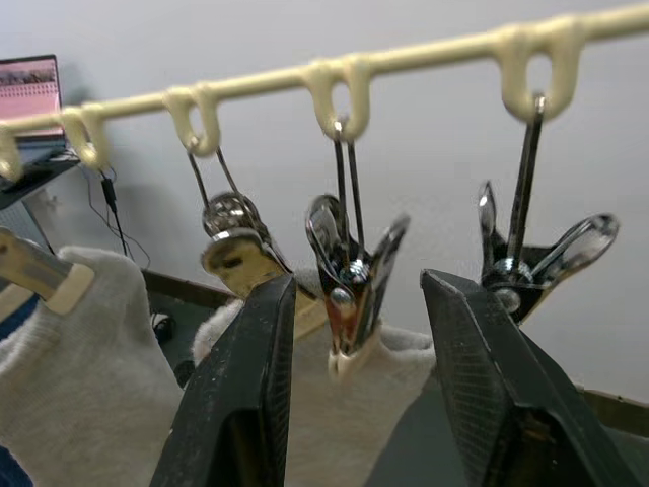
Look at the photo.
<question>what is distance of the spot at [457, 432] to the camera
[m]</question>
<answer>0.080</answer>
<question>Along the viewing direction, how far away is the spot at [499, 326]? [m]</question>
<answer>0.073</answer>
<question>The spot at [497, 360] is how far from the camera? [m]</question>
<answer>0.067</answer>
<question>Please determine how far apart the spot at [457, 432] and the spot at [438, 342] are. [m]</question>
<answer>0.023</answer>
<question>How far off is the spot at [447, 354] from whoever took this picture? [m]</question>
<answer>0.089</answer>
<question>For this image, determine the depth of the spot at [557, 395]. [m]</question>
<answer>0.062</answer>
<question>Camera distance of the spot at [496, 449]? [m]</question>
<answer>0.064</answer>
